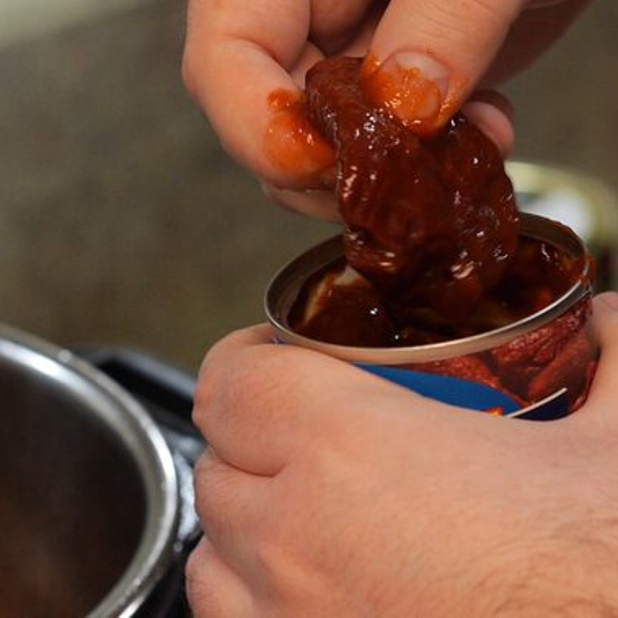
* **the metal can at 475,361 distance from lens:** 47.4 centimetres
* **depth at the sauce-covered pepper at 418,227:** 49.2 centimetres
* **lens-to-spot at 356,136 distance:** 50.1 centimetres
* **measured depth of the spot at 286,465:** 50.2 centimetres
* **distance between the metal can at 475,361 and the sauce-covered pepper at 418,227:** 3.4 centimetres
* **est. distance the spot at 286,465 to the spot at 304,312:** 3.4 centimetres
